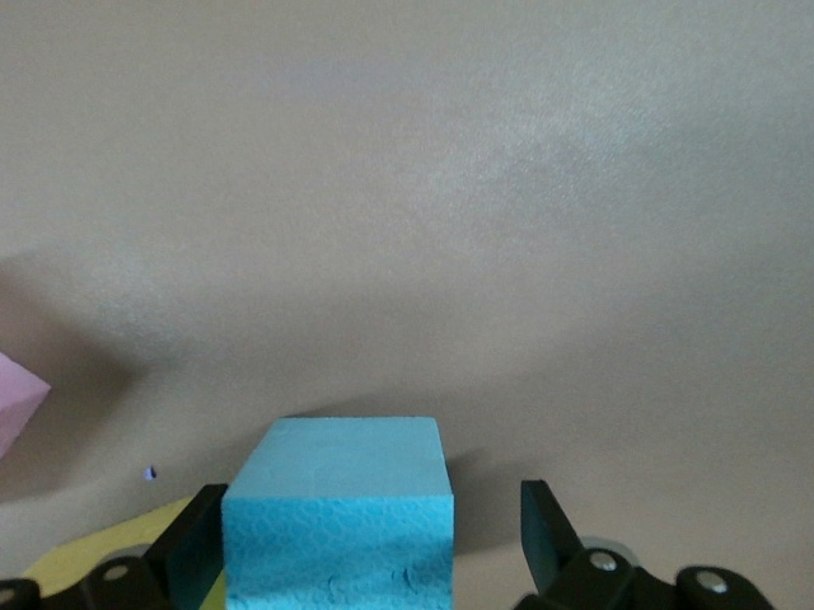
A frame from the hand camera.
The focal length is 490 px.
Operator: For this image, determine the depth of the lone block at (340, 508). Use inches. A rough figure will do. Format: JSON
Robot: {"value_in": 5}
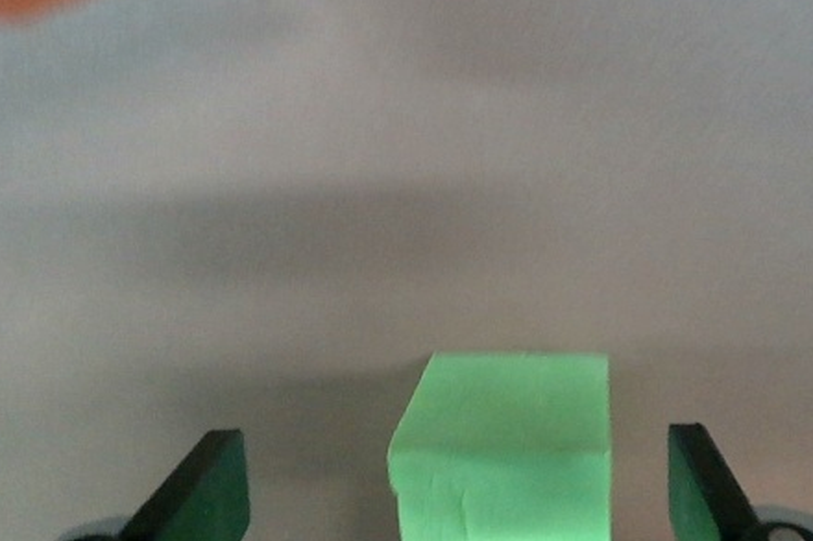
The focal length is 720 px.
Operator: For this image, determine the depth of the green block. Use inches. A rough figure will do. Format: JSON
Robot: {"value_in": 7}
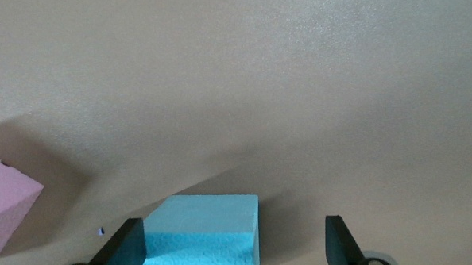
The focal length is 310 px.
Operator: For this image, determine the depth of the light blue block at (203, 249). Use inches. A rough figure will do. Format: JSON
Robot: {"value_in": 6}
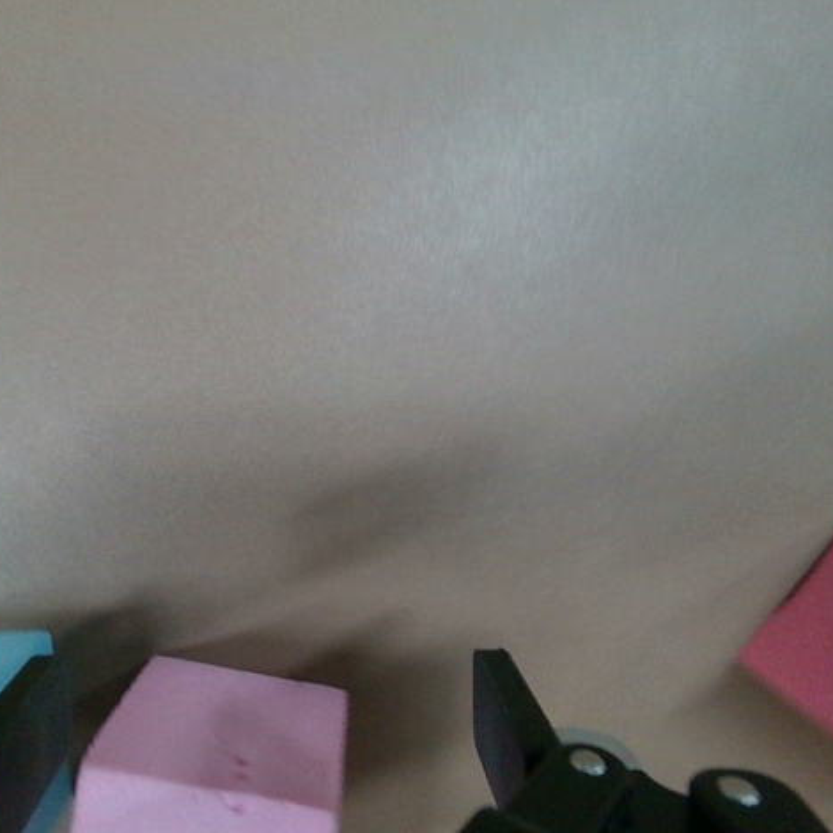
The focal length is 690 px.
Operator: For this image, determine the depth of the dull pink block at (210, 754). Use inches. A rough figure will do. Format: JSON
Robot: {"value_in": 7}
